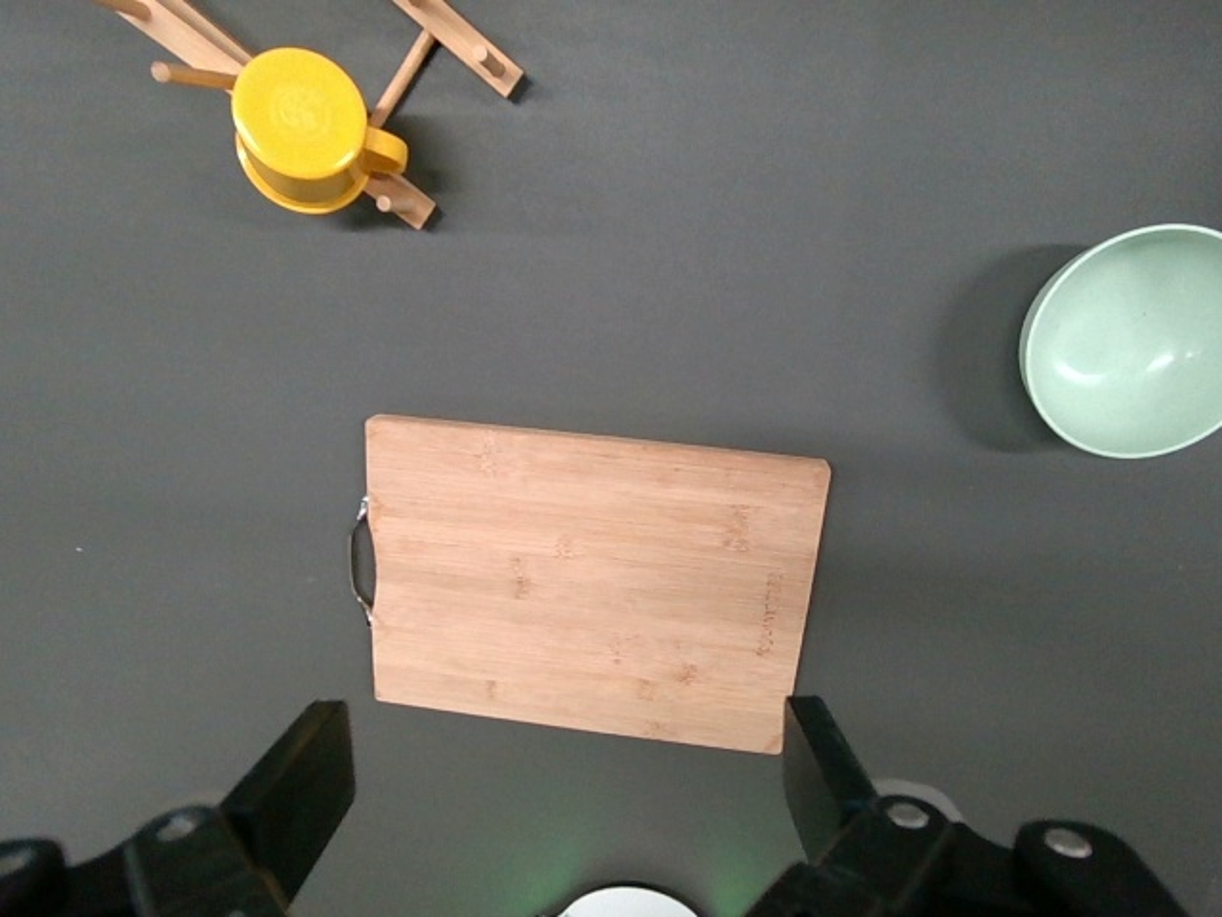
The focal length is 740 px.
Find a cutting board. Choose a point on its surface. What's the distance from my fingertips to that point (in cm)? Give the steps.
Where the fingertips would meet: at (570, 746), depth ≈ 16.4 cm
Cutting board: at (575, 581), depth ≈ 55.2 cm
Ahead = object depth - fingertip depth = 55.2 - 16.4 = 38.8 cm
Right of the fingertips ≈ -2.0 cm
Down from the fingertips ≈ 2.3 cm
Total distance = √(ahead² + right² + down²) = √(38.8² + (-2.0)² + 2.3²) = 38.9 cm
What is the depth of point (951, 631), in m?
0.544
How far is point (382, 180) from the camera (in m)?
0.468
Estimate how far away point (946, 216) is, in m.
0.464
